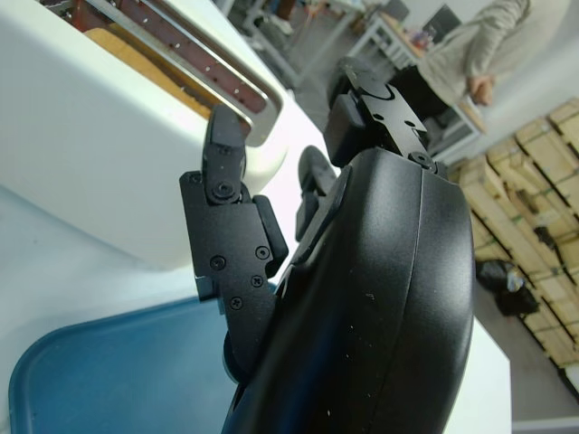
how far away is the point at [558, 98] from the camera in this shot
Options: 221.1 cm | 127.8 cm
221.1 cm
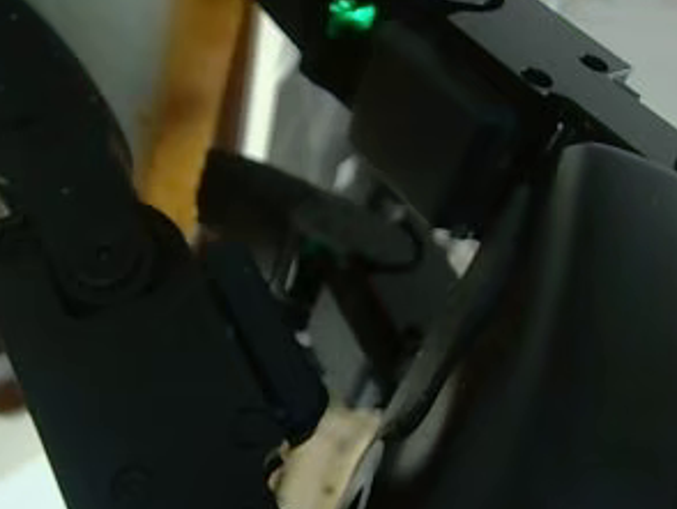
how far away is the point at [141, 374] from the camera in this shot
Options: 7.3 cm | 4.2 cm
7.3 cm
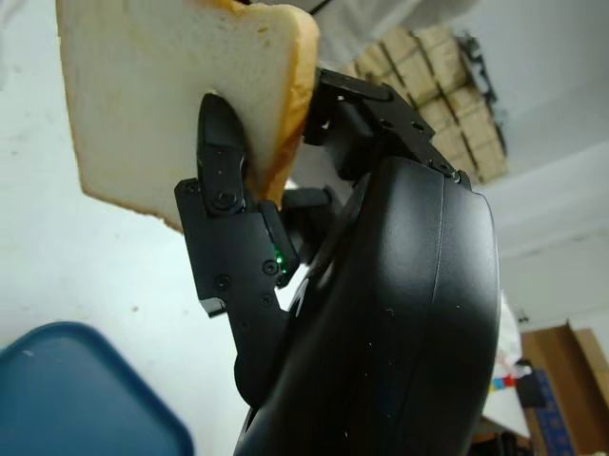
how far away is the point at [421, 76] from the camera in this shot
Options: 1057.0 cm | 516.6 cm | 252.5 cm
252.5 cm
